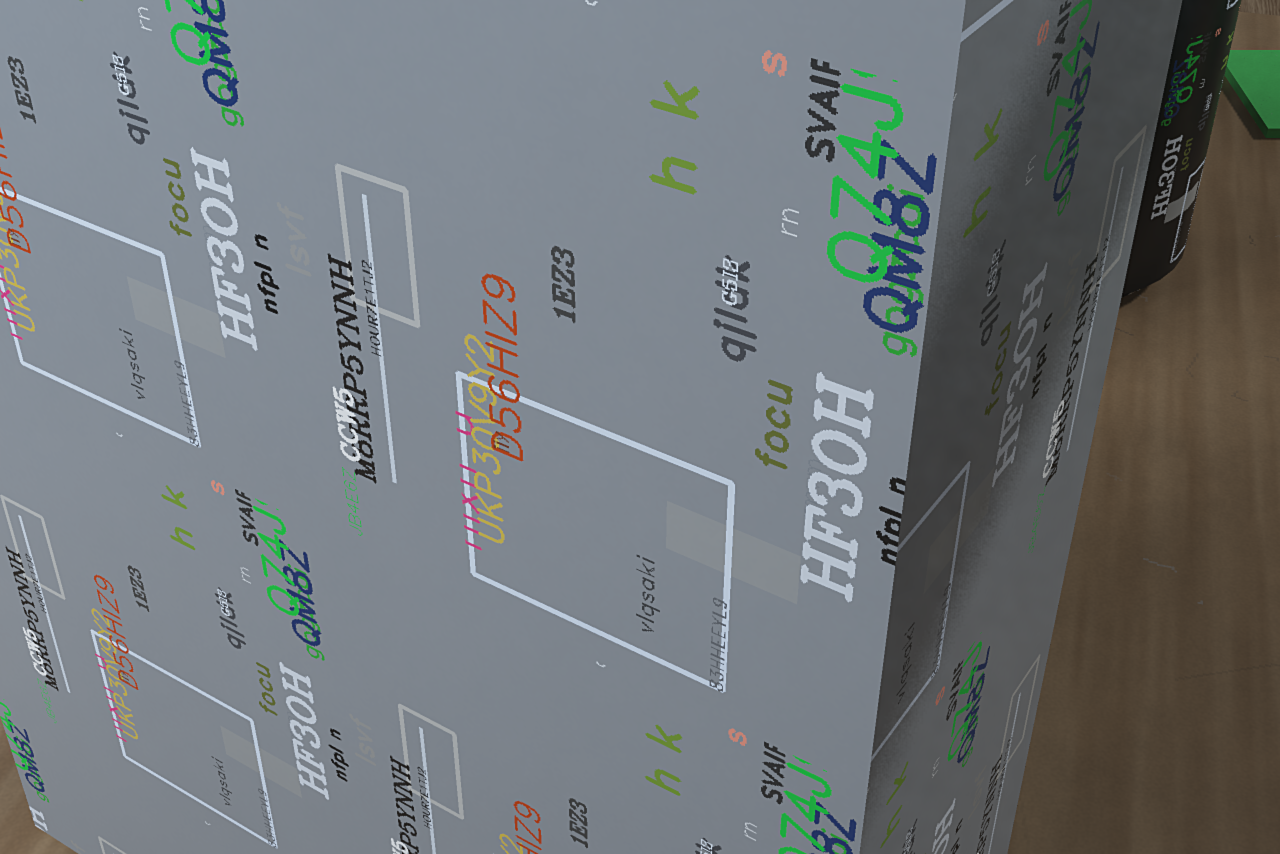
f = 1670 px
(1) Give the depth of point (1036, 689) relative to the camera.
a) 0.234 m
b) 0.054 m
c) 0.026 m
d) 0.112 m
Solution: a
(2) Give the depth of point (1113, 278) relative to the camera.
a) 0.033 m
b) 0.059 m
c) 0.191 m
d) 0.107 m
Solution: c
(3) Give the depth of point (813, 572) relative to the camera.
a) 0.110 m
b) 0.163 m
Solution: b
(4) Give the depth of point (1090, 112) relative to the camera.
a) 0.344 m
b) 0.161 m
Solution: b
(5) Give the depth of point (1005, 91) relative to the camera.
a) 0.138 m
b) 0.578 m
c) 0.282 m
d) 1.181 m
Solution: a
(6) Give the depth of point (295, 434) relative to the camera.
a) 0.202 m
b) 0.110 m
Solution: a
